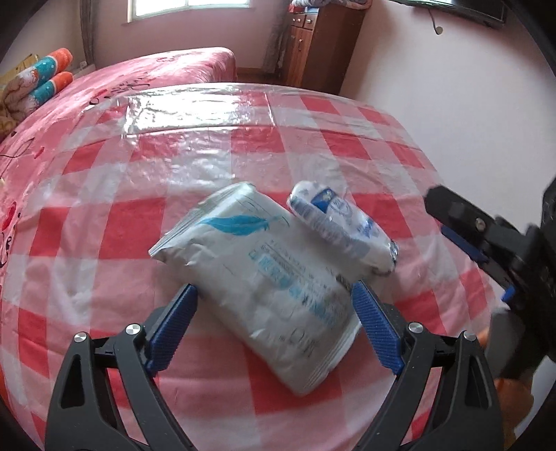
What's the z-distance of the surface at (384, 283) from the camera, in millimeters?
It's about 150 mm away.
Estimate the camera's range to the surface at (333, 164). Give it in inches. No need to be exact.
It's roughly 9 in from the lens.
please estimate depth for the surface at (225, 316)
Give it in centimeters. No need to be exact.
It's 11 cm away.
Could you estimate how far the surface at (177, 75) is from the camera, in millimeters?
Close to 577 mm.
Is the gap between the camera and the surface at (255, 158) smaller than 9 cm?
No.
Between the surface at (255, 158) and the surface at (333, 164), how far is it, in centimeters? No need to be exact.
Somewhere around 8 cm.
